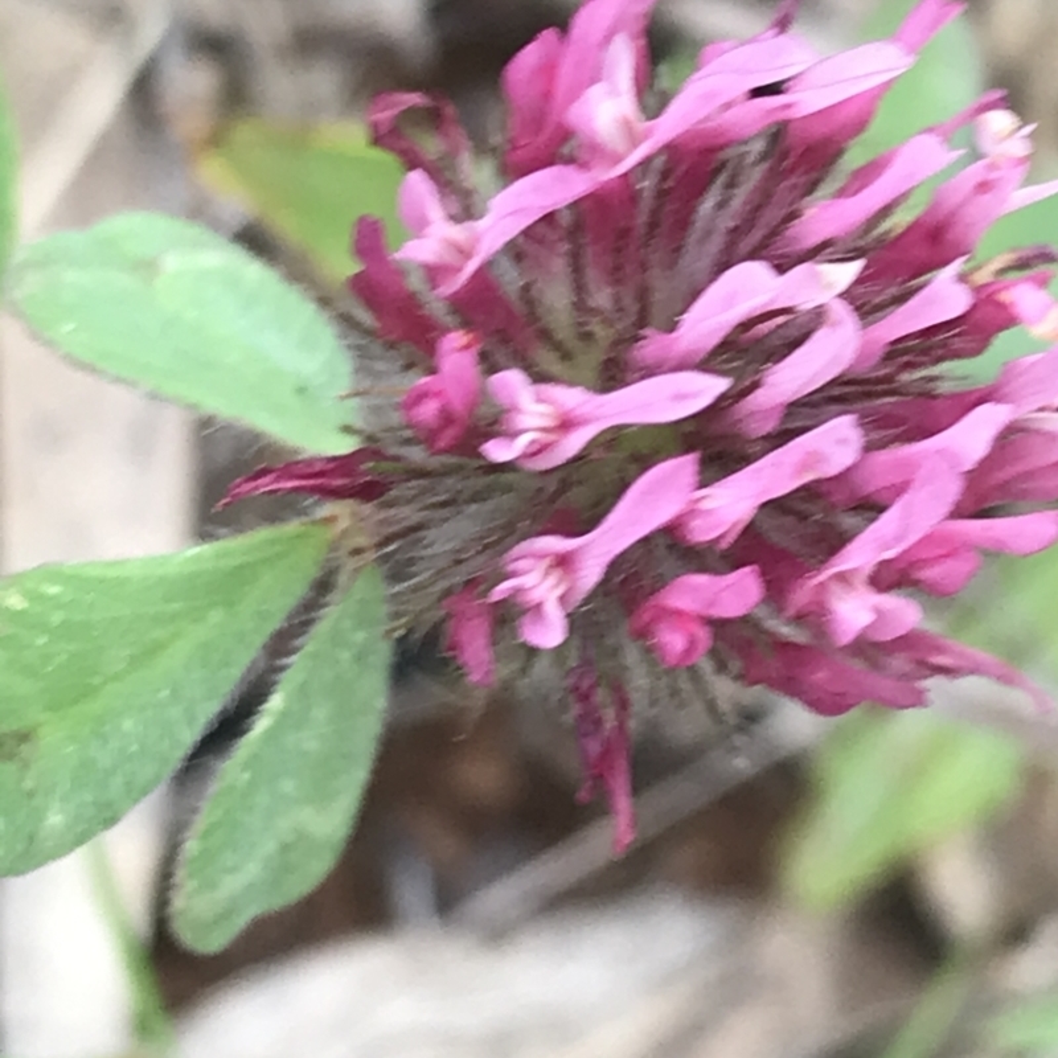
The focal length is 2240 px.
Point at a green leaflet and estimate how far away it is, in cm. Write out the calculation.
Position in the image: (290, 779)
Edges: (203, 948), (380, 578)
Size in pixels = sqrt((380 - 203)^2 + (948 - 578)^2) = 410 px
Physical size ≈ 1.4 cm
Distance = focal length * physical size / size in pixels = 2240 * 1.4 / 410 = 7.6 cm
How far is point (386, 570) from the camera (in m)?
0.08
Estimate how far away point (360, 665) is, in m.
0.08
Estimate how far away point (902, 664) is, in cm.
7.4
